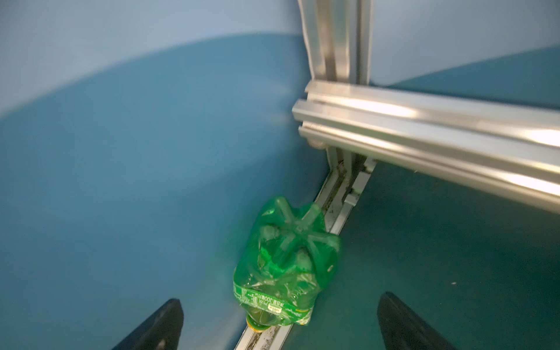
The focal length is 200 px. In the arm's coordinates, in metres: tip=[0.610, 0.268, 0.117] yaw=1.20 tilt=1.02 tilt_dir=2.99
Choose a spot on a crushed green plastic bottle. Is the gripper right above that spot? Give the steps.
Crushed green plastic bottle: pixel (275, 300)
Going straight down, the gripper lands at: (310, 306)
Error right in the image: about -0.020 m
Error up in the image: about 0.004 m
Image right, in the arm's axes = (cos(yaw), sin(yaw)) = (cos(1.20), sin(1.20)) = (0.362, 0.932)
Image up, in the arm's axes = (-sin(yaw), cos(yaw)) = (-0.932, 0.362)
Move = error right * image right + error up * image up = -0.020 * (0.362, 0.932) + 0.004 * (-0.932, 0.362) = (-0.011, -0.017) m
New position = tip + move = (0.610, 0.268) + (-0.011, -0.017) = (0.599, 0.251) m
Distance to move = sqrt((-0.011)^2 + (-0.017)^2) = 0.02025 m
Lined up (within 0.02 m)? 0.02025 >= 0.02, so no
